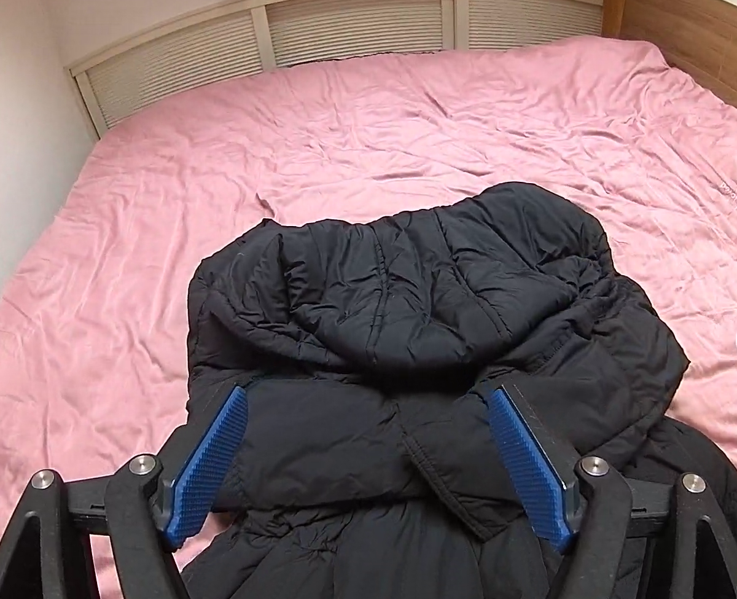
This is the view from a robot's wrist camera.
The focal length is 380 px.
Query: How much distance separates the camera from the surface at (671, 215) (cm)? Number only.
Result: 51.2
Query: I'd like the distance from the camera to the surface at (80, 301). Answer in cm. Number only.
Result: 46.3
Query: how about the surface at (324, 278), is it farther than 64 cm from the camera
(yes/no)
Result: No
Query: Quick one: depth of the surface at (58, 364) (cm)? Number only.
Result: 39.3
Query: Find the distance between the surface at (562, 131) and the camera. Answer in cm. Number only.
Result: 70.3
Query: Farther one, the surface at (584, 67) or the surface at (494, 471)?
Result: surface at (584, 67)
